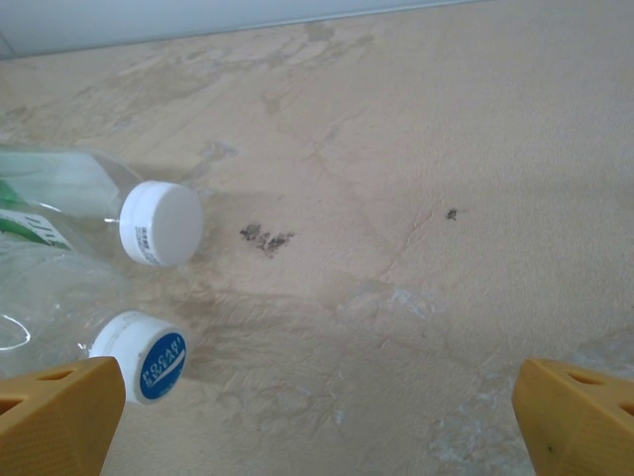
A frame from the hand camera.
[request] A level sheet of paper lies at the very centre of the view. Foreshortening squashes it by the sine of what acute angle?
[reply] ~50°
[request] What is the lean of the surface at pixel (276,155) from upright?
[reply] ~90°
